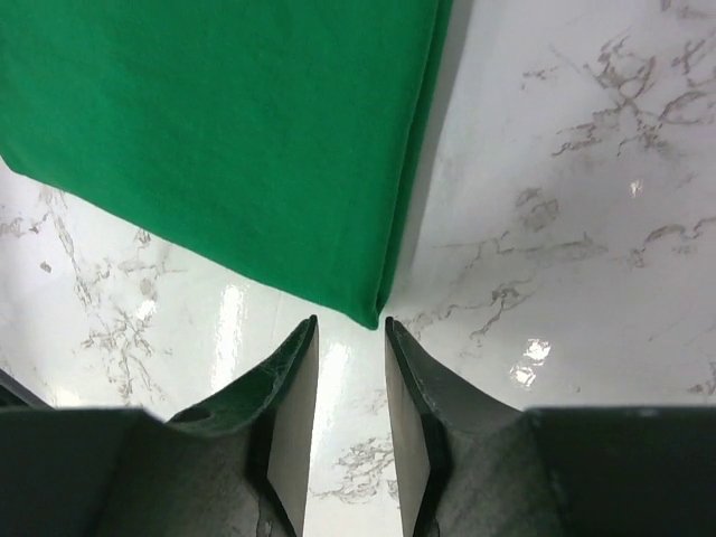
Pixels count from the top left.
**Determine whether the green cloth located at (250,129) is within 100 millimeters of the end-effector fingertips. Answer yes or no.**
Yes.

